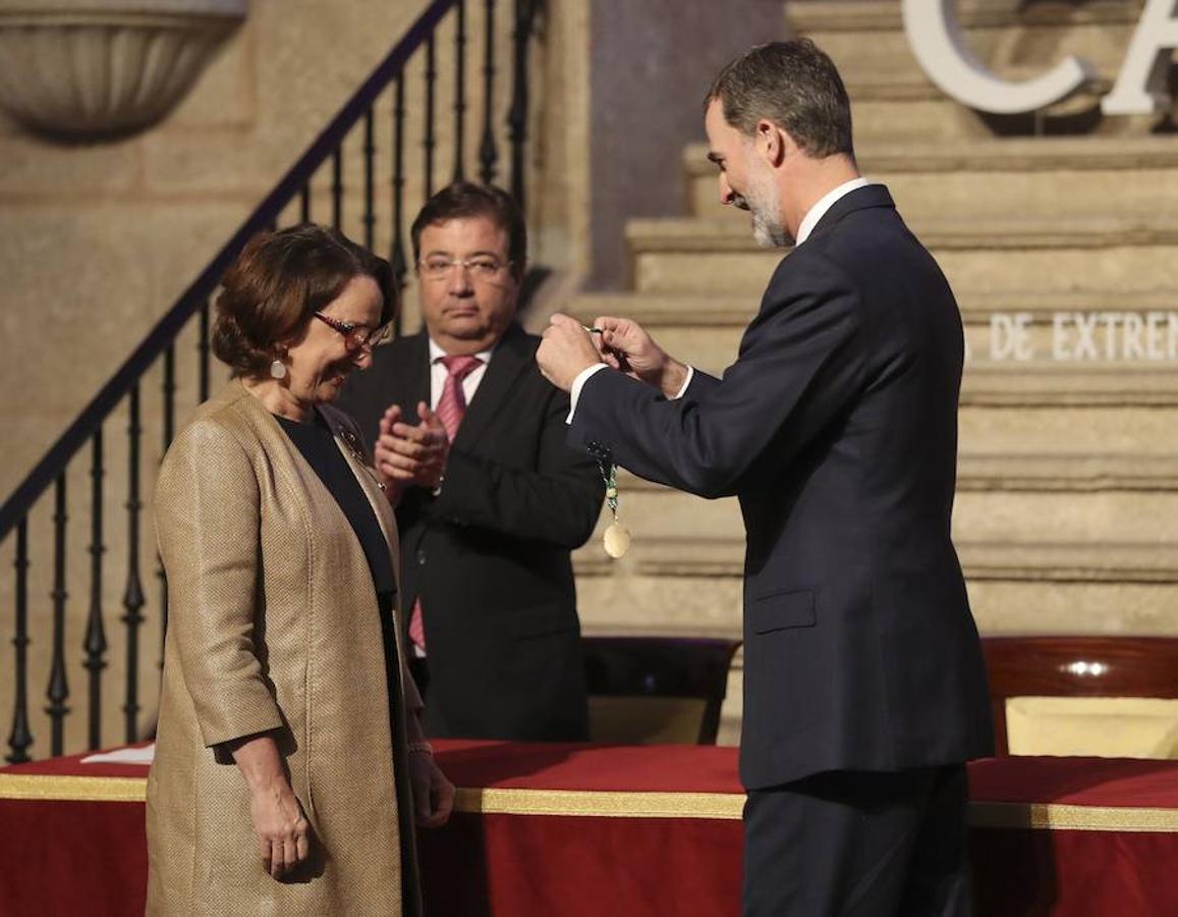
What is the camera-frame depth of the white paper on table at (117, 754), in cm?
698.4
